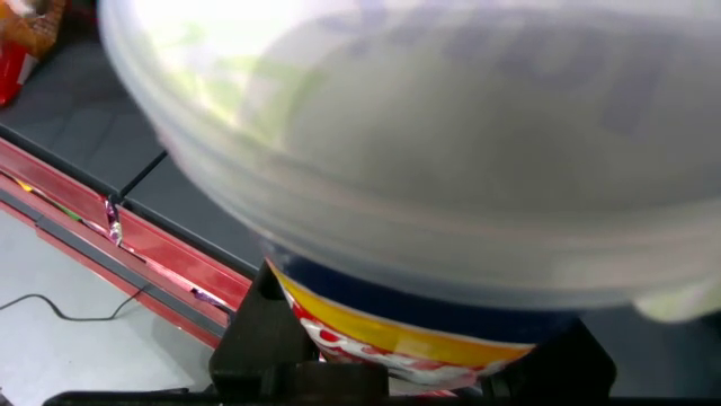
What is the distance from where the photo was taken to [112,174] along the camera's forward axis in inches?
12.71

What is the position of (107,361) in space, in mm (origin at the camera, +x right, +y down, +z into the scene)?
(-766, 475, 1114)

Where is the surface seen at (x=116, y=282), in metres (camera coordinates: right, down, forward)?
(-0.764, 0.245, 1.151)

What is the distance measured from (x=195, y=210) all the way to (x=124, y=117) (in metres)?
0.138

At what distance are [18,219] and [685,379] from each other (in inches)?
68.56

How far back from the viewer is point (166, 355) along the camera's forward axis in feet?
3.643

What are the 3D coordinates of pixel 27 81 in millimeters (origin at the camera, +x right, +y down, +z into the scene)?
(-339, -125, 375)

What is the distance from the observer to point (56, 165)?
32.6 cm

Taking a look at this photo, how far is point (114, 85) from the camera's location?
1.241 ft

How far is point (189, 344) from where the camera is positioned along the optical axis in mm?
1105

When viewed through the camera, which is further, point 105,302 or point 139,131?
point 105,302

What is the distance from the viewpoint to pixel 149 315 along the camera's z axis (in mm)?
1158

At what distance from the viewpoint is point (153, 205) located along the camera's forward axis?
0.307m

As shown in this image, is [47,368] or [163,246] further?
[47,368]

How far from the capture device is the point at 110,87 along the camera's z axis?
1.237 ft

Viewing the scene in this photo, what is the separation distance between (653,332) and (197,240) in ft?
1.181

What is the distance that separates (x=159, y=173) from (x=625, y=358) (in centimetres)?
40.0

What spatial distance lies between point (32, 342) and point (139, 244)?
124.1 cm

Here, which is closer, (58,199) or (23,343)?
(58,199)

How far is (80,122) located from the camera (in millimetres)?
352

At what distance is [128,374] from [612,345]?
1266 millimetres
